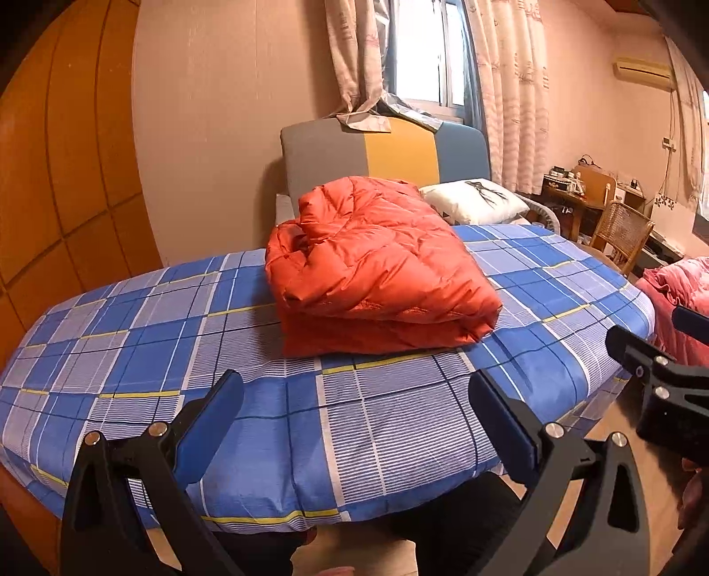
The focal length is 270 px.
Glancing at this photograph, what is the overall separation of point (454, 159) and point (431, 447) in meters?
1.443

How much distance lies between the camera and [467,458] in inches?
8.45

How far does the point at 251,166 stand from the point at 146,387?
1.407m

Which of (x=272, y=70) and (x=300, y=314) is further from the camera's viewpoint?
(x=272, y=70)

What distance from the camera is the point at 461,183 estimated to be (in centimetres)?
107.9

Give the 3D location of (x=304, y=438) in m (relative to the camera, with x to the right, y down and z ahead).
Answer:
(-0.047, 0.136, 0.234)

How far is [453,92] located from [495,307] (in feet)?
5.866

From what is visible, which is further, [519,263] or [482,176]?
[482,176]

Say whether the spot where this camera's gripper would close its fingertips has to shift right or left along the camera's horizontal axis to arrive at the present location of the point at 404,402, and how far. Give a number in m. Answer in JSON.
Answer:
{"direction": "right", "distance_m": 0.053}

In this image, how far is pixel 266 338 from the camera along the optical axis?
35.6 cm

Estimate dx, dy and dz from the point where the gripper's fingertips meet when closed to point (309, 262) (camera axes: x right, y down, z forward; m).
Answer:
(-0.042, -0.068, 0.128)

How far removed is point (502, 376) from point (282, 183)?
1501 millimetres

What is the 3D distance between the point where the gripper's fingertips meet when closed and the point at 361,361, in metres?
0.190

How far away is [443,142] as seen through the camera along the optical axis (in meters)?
1.225

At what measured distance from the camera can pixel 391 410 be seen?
257 millimetres

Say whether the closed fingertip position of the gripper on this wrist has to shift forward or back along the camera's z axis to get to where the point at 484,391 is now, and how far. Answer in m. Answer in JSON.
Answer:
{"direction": "back", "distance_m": 0.035}

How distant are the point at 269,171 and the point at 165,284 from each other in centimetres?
111.6

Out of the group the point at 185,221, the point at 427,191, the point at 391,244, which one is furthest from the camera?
the point at 185,221

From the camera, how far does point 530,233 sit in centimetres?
70.9

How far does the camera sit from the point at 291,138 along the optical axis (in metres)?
1.085

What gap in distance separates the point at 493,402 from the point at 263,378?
10.57 inches

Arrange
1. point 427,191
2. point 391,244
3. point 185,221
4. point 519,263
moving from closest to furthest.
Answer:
point 391,244, point 519,263, point 427,191, point 185,221

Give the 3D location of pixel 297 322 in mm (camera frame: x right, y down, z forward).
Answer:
(-67, 30, 319)

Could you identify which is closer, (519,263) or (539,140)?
(519,263)

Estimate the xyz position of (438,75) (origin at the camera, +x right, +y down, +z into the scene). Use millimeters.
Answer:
(556, -1445, 1280)

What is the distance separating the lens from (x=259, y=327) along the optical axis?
0.377 metres

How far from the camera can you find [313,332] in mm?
313
